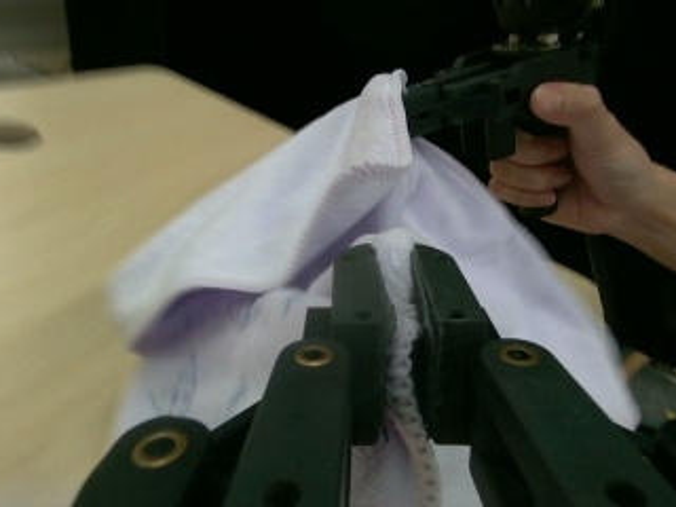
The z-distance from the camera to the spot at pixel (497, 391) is 6 centimetres.
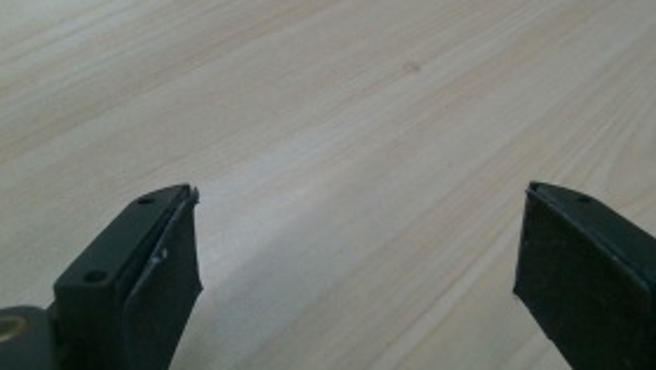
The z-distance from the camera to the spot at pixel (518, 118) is 19 centimetres.
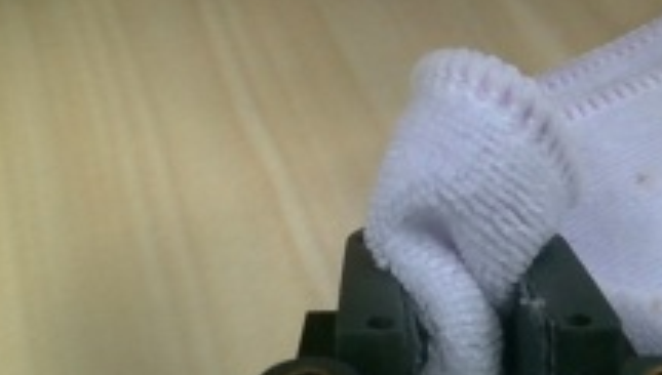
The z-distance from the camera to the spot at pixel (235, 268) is 13 centimetres.
